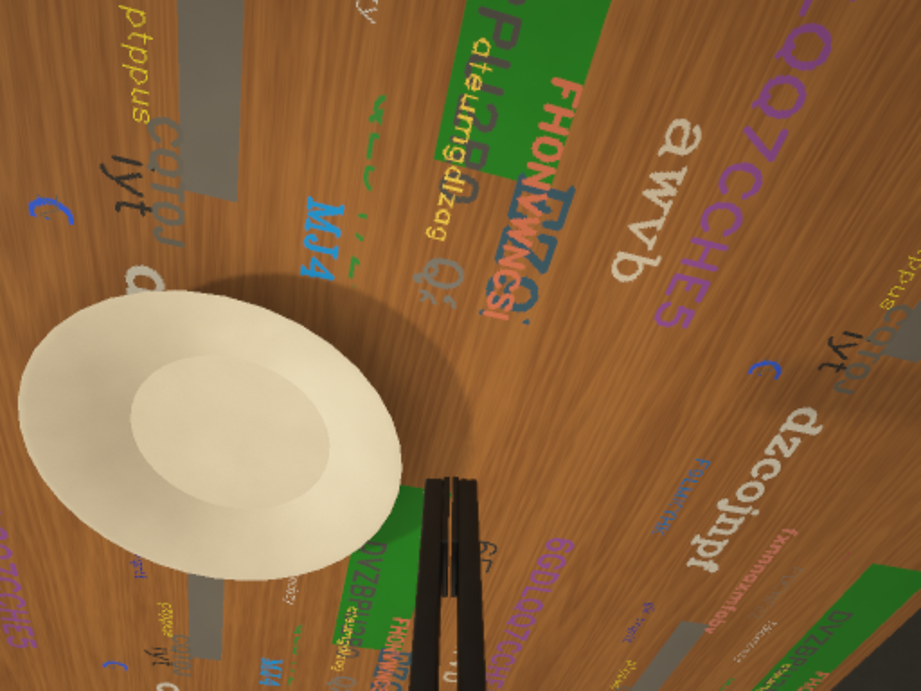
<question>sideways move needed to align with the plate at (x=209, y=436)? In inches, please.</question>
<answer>Left by 4.2 inches</answer>
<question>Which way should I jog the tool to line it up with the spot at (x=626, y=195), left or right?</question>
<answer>Right</answer>
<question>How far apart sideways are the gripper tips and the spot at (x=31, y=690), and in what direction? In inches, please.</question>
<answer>Left by 10.6 inches</answer>
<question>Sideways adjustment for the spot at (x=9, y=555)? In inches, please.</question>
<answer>Left by 9.1 inches</answer>
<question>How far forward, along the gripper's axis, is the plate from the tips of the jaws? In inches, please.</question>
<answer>2.6 inches</answer>
